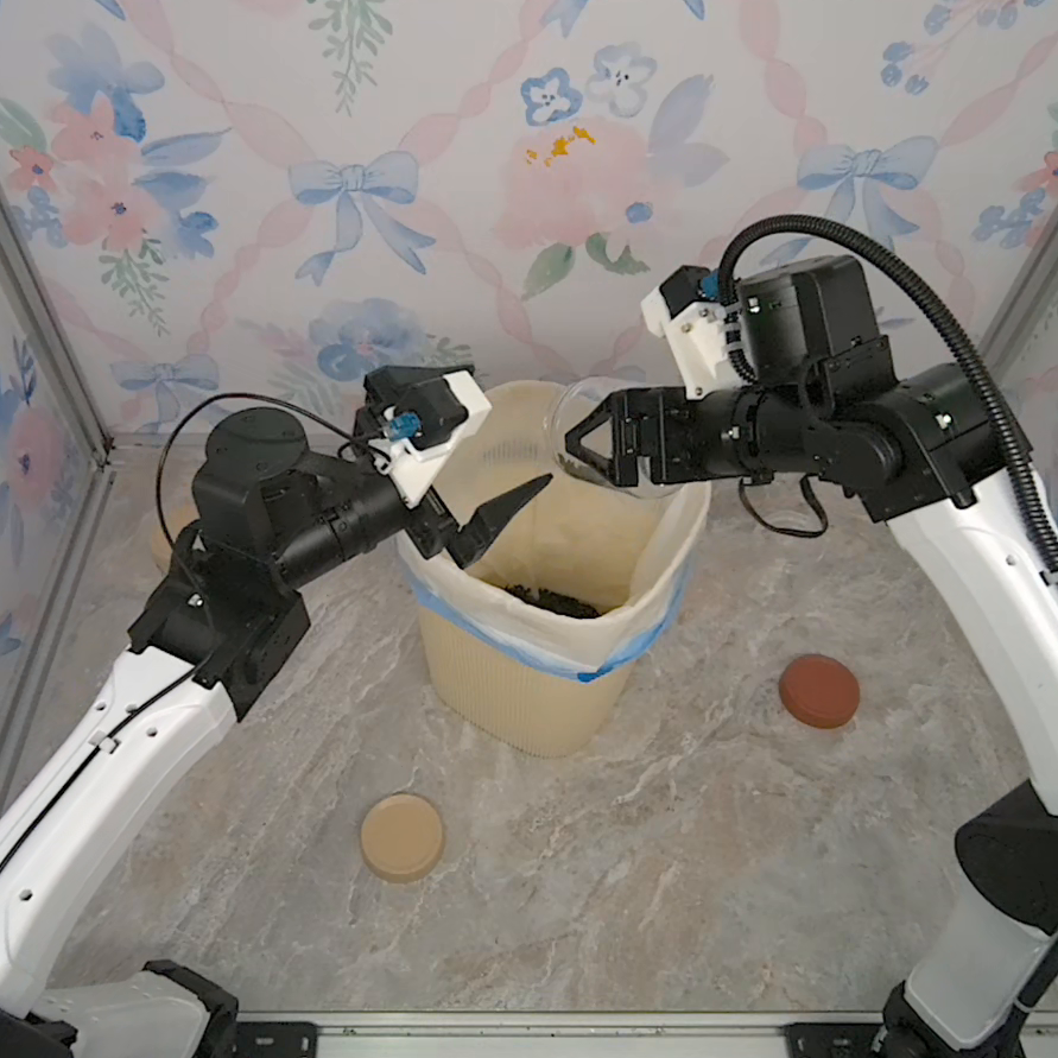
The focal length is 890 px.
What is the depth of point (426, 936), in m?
0.831
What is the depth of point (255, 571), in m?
0.524
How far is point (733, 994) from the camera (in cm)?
80.0
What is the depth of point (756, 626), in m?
1.050
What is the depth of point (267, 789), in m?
0.917
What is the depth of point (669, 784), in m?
0.925
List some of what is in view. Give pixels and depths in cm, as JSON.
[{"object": "tan jar lid", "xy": [404, 838], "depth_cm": 86.7}, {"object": "red jar lid", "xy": [823, 692], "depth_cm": 97.6}, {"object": "cream ribbed trash bin", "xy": [536, 716], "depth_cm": 96.8}]
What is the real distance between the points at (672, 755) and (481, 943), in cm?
27.8
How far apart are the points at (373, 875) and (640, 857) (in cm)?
26.3
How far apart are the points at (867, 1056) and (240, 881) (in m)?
0.583
